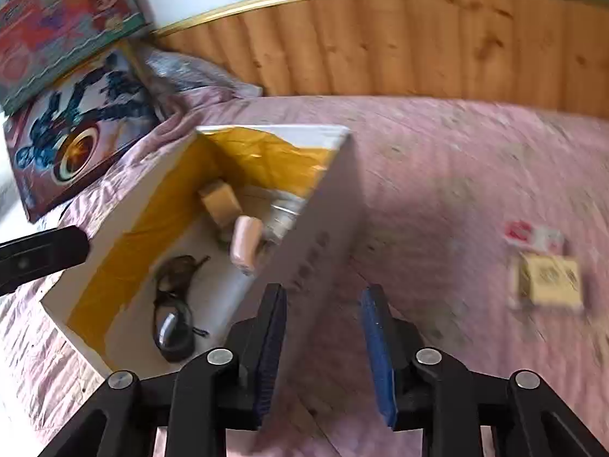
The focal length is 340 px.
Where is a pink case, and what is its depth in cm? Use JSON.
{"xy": [248, 243], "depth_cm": 36.7}
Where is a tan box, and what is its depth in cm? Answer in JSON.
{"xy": [548, 281], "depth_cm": 25.2}
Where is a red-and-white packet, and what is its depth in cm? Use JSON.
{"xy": [532, 235], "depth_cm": 30.3}
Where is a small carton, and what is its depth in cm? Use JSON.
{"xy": [218, 200], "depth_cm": 41.2}
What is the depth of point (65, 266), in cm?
12.2
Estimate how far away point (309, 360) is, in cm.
28.3
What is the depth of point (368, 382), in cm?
25.6
